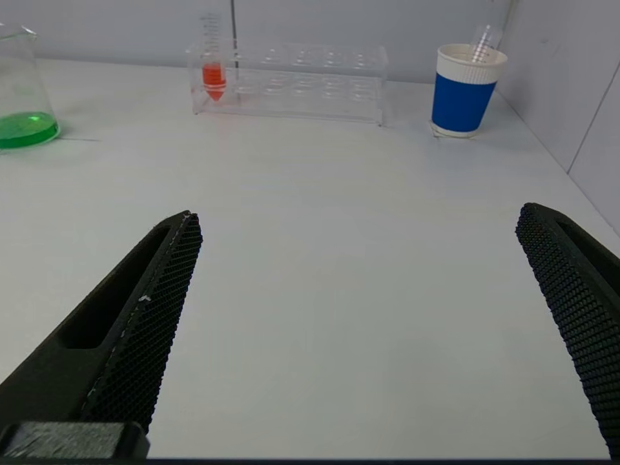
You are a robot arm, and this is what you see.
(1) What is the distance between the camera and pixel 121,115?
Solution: 52.0 centimeters
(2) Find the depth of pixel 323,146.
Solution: 47.2 centimeters
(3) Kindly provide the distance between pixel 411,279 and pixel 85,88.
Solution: 52.5 centimeters
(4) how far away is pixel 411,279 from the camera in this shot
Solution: 30.8 centimeters
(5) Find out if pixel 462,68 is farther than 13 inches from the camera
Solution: yes
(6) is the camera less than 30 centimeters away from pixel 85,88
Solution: no
